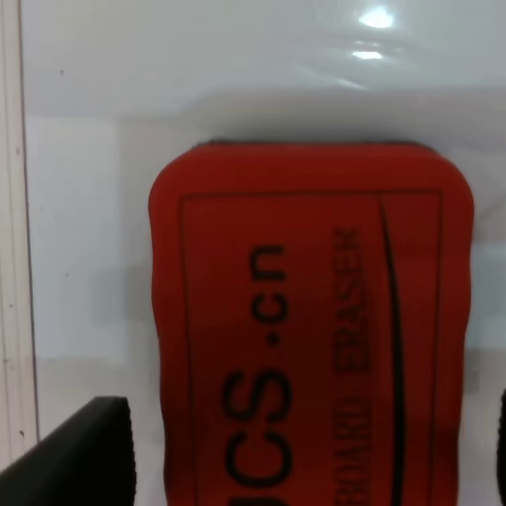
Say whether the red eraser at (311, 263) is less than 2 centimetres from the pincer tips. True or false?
false

